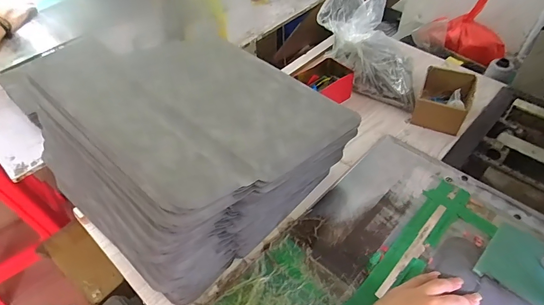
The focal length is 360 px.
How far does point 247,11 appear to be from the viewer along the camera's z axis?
40.41 inches

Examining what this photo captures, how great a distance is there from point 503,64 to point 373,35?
1.068ft

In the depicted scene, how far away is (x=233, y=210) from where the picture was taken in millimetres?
428

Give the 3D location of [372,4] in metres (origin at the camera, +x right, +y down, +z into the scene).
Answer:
(0.207, -0.307, 0.747)

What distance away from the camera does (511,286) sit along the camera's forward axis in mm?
474

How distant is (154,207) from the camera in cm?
34.7

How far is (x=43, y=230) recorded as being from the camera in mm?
1239

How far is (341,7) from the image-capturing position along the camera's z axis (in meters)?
0.747

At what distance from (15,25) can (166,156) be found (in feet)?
3.274

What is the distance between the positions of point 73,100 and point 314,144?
0.982 feet

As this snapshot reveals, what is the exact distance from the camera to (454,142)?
2.161 ft

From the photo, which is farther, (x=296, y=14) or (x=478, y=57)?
(x=296, y=14)

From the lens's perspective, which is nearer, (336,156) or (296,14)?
(336,156)

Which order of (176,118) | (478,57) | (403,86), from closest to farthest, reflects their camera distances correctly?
(176,118)
(403,86)
(478,57)

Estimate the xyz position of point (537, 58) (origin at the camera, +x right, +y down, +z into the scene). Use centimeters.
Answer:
(49.7, -17.6, 67.1)

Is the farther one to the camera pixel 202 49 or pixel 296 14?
pixel 296 14

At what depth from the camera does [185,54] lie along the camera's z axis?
2.008 feet

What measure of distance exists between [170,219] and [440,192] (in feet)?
1.461

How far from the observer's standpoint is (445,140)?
66.6 centimetres

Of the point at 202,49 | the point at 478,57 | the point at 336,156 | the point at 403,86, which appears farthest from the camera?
the point at 478,57

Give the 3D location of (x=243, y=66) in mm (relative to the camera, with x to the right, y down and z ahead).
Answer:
(-49, -145, 611)

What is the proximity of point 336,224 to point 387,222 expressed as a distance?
0.256 ft

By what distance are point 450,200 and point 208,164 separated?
1.323ft
